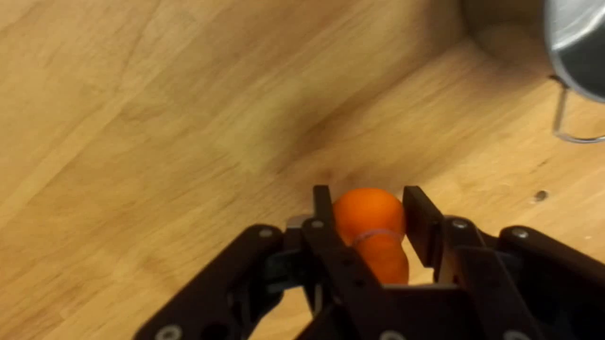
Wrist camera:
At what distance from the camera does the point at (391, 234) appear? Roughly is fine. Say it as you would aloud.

One hundred forty-eight millimetres.

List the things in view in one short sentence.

A black gripper, a rounded orange object, and part of a silvery metal container with a wire handle are in view on a wooden surface.

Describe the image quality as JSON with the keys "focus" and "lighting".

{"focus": "slightly soft", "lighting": "bright enough to see clearly, with soft shadows"}

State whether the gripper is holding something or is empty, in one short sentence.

The gripper is holding something between its fingers.

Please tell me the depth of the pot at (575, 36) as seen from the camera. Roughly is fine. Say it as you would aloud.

One hundred seventy-eight millimetres.

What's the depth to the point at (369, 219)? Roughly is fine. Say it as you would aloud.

One hundred fifty-one millimetres.

